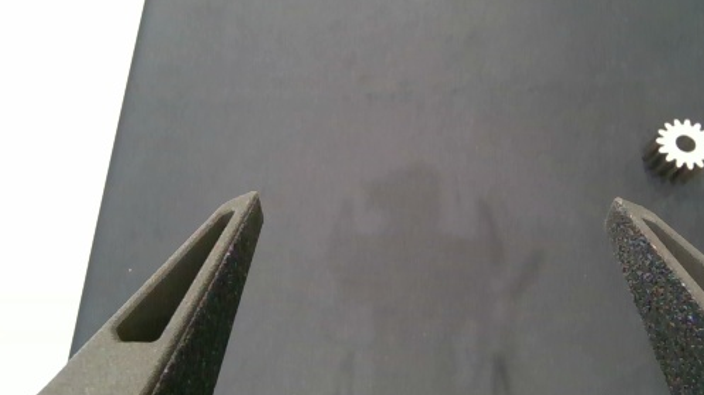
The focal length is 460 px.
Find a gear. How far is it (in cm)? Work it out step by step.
Position in the image: (677, 153)
Edge pixels: (661, 175), (701, 127)
Apparent size = sqrt((701 - 661)^2 + (175 - 127)^2) = 62 px
Real size: about 4.5 cm
Depth = focal length * real size / apparent size = 460 * 4.5 / 62 = 33.4 cm
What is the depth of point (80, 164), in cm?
39.4
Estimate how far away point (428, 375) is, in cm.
31.9
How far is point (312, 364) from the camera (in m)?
0.326
